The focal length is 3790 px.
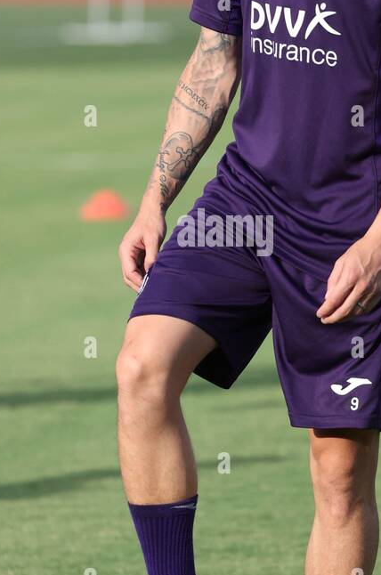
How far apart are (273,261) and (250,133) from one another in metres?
0.32

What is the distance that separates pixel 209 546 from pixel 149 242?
3.12 metres

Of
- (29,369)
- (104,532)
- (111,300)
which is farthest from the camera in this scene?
(111,300)

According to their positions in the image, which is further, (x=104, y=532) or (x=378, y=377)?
(x=104, y=532)

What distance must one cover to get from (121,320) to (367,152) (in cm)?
1071

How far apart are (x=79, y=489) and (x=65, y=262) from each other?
8.77 meters

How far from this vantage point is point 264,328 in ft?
27.1

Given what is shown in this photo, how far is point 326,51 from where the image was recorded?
25.3 ft

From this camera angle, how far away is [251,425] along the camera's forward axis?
14657 mm

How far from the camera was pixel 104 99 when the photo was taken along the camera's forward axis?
36.3 meters

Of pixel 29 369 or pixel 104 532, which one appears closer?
pixel 104 532

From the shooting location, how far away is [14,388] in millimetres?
15743

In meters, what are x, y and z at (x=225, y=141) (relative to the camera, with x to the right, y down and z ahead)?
(0.28, -1.17, 30.21)

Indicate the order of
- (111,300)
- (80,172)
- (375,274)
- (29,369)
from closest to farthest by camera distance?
(375,274)
(29,369)
(111,300)
(80,172)

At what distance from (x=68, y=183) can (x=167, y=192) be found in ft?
60.2

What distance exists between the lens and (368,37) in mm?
7714

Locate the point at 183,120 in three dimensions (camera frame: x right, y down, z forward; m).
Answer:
(-0.02, -0.38, 8.62)

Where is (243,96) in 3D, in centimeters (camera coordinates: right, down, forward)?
(11, -41, 813)

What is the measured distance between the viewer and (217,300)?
26.1 ft

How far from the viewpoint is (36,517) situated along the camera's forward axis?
1203cm

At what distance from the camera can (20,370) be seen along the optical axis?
1638 centimetres

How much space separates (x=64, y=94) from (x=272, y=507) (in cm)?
2485

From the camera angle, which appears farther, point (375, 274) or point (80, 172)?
point (80, 172)
